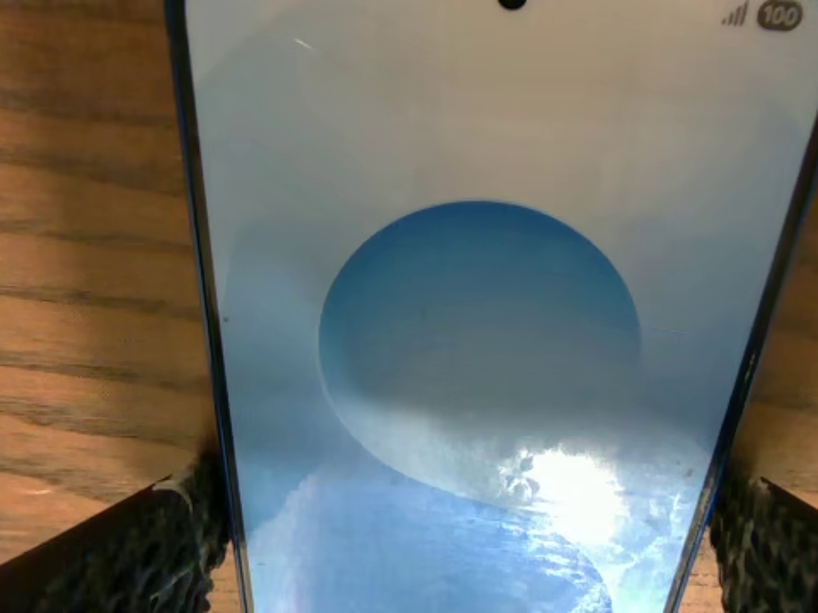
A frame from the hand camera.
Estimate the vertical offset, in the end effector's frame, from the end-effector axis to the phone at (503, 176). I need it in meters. Up by 0.057 m.
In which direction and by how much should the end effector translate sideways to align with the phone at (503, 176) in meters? Right by 0.004 m.
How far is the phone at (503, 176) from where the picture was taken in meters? 0.065 m.
